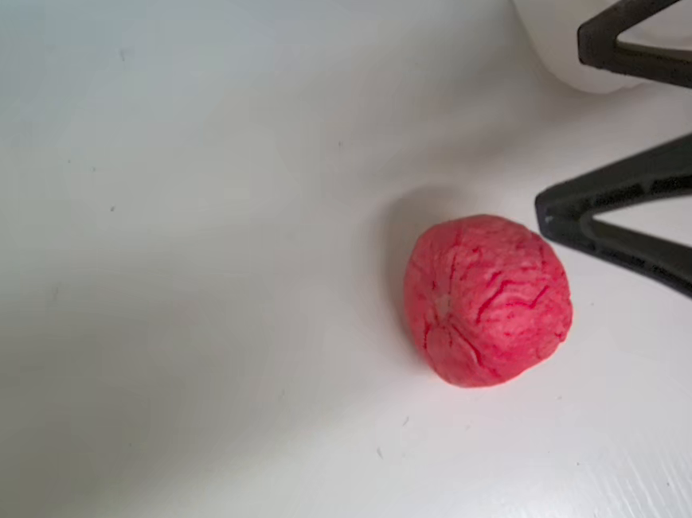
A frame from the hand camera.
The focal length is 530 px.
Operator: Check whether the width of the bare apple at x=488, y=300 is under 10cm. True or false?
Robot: True
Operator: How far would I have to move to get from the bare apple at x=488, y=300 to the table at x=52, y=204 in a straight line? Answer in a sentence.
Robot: The actual distance between the bare apple at x=488, y=300 and the table at x=52, y=204 is close to 19cm.
